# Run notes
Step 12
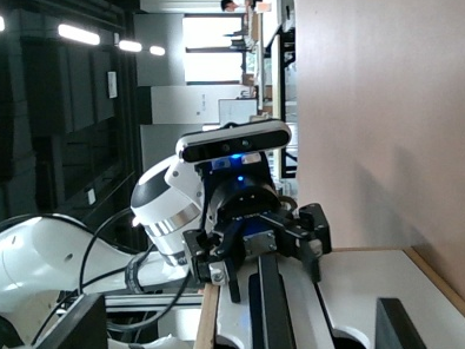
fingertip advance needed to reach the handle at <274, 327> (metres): 0.085
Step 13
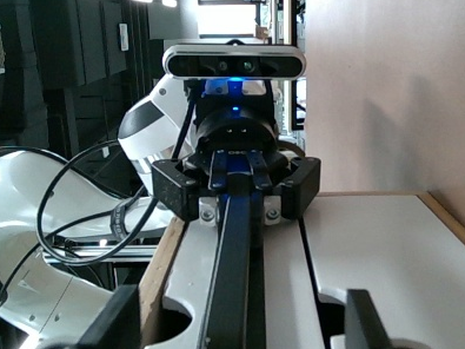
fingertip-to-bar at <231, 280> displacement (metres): left: 0.006 / up: 0.002 / forward: 0.019
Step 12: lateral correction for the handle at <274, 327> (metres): right: 0.012
